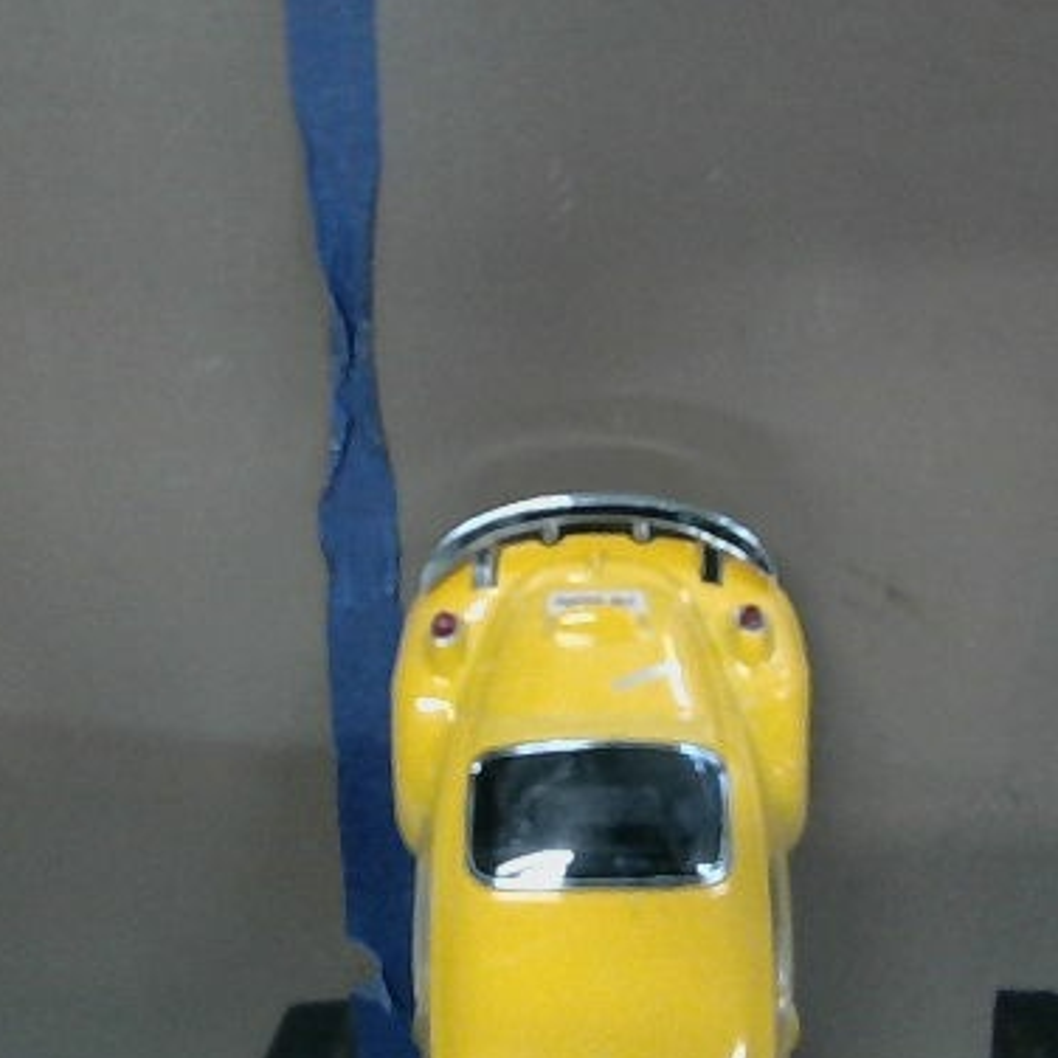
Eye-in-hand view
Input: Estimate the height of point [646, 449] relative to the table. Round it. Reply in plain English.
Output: Relative to the table, the height of point [646, 449] is 0 in.
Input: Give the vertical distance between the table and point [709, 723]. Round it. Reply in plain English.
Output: Relative to the table, the height of point [709, 723] is 1 in.
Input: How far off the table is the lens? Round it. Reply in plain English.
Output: The camera is 6 in above the table.
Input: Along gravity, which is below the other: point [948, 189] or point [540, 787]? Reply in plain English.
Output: The one that's lower is point [948, 189].
